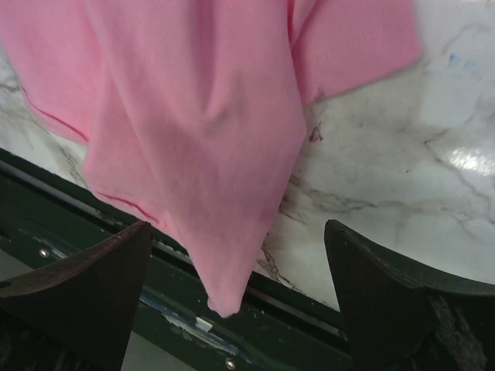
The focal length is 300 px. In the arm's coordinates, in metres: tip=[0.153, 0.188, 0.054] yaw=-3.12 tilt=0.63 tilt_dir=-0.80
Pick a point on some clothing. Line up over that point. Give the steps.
Clothing: at (182, 94)
Spot straight below the gripper: (261, 203)
Error right in the image ≈ -0.035 m
Error up in the image ≈ 0.060 m
Image right, in the arm's axes = (cos(yaw), sin(yaw)) = (cos(-3.12), sin(-3.12)) = (-1.000, -0.022)
Image up, in the arm's axes = (-sin(yaw), cos(yaw)) = (0.022, -1.000)
Move = error right × image right + error up × image up = -0.035 × (-1.000, -0.022) + 0.060 × (0.022, -1.000) = (0.036, -0.059) m
Target = tip + move = (0.153, 0.188) + (0.036, -0.059) = (0.189, 0.129) m
Length of the move = √(0.036² + (-0.059)²) = 0.069 m
Lined up to begin with (within 0.02 m)? 0.069 ≥ 0.02, so no
